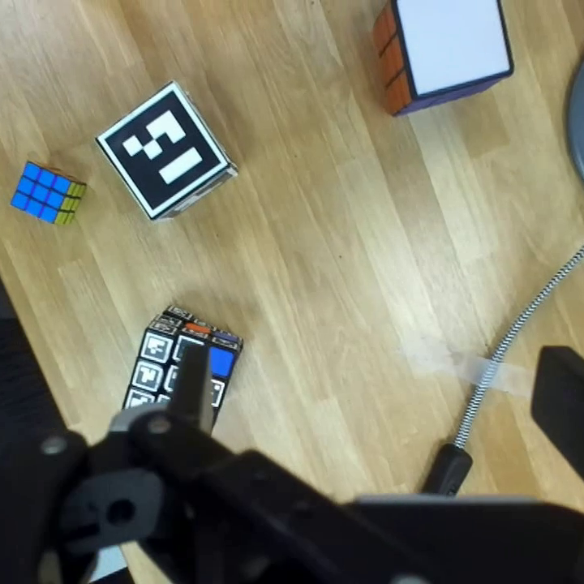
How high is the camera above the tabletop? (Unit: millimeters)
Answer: 388 mm.
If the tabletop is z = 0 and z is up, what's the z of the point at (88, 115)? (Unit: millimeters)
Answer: 0 mm.
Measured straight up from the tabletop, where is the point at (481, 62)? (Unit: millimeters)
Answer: 58 mm.
